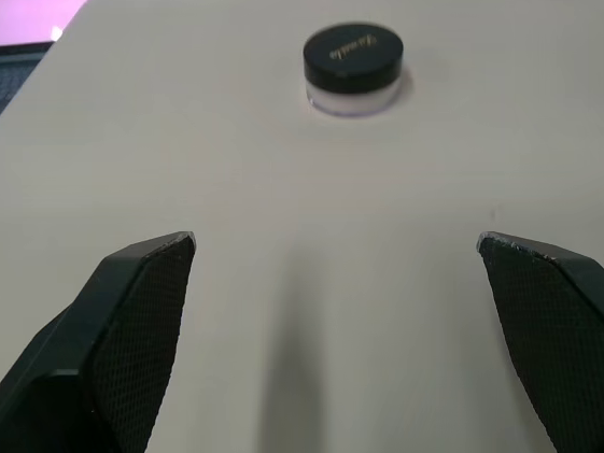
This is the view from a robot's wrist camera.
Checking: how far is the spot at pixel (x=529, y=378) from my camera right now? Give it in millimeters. Close to 80 mm.
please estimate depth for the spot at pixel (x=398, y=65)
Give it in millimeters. Close to 212 mm.
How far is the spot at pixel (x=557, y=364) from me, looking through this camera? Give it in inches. That's 2.8 in.
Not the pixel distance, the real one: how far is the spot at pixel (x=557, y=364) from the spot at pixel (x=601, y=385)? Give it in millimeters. Somewhere around 9 mm.
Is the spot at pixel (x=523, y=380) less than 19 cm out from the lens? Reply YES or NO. YES.
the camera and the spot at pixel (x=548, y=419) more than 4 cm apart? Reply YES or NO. YES.
